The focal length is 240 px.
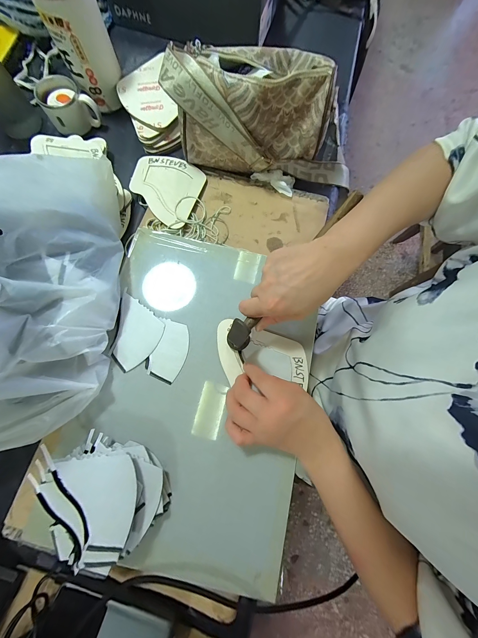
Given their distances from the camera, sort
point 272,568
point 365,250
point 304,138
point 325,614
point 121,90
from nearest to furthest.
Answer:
1. point 365,250
2. point 272,568
3. point 304,138
4. point 121,90
5. point 325,614

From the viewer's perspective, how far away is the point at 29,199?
0.805 feet

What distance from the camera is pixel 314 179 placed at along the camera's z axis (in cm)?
42.5

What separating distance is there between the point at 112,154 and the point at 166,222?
20.1 cm

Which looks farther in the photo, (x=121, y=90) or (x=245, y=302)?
(x=121, y=90)

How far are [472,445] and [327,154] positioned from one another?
50.2 cm

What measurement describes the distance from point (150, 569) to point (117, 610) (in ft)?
0.142

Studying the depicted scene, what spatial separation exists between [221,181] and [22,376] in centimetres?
38.7

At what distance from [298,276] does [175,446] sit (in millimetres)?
246

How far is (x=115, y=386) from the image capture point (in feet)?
0.993

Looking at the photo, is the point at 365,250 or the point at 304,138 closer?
the point at 365,250

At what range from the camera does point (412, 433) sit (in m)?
0.197

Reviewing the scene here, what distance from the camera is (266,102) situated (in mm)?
311

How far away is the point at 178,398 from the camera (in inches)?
11.89

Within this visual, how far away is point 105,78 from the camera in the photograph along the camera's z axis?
40.1 centimetres

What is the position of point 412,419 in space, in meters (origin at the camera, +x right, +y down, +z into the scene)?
(0.148, 0.086, 0.202)

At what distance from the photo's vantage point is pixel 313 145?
1.194ft

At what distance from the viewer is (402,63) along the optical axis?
63.19 inches

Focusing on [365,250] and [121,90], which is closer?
[365,250]

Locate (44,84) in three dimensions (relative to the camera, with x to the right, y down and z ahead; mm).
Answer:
(-318, -382, 389)

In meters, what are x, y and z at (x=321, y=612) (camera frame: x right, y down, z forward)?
(0.288, 1.024, 0.831)

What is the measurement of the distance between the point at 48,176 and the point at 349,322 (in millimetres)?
457

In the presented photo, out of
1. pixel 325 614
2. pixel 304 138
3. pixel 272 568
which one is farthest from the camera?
pixel 325 614
